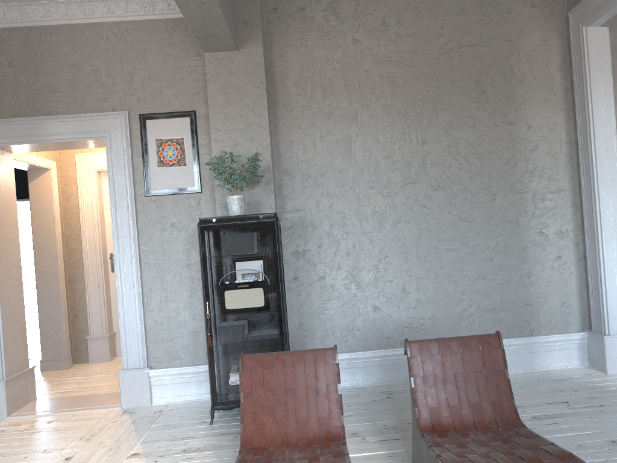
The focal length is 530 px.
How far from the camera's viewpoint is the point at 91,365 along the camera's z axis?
6008 mm

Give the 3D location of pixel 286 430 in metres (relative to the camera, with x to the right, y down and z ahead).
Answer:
(-0.22, 0.96, 2.57)

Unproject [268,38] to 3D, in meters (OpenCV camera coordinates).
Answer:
(-0.52, -1.59, 4.42)

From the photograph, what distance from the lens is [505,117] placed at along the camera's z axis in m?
4.51

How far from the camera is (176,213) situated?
4.38 m

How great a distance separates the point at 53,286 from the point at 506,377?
199 inches

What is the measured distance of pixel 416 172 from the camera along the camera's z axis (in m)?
4.47

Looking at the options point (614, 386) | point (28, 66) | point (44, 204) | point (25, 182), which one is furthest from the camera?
point (25, 182)

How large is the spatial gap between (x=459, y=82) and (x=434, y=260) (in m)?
1.51

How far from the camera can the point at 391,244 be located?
4462 mm

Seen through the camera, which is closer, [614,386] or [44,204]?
[614,386]

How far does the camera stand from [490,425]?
8.41ft

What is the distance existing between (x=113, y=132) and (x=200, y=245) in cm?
136

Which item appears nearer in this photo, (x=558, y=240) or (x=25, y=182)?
(x=558, y=240)

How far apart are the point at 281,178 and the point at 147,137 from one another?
1.14m

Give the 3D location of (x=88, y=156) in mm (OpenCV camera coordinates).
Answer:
(-2780, -859, 6113)

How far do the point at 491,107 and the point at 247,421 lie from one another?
10.7ft

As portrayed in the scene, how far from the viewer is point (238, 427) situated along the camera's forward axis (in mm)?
3680

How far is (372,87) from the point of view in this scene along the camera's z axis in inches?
175

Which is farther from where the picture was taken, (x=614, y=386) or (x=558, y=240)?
(x=558, y=240)

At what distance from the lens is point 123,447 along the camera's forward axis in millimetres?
3483

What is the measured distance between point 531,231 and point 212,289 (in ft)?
8.76

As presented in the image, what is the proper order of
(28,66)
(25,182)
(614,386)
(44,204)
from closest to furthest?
(614,386)
(28,66)
(44,204)
(25,182)
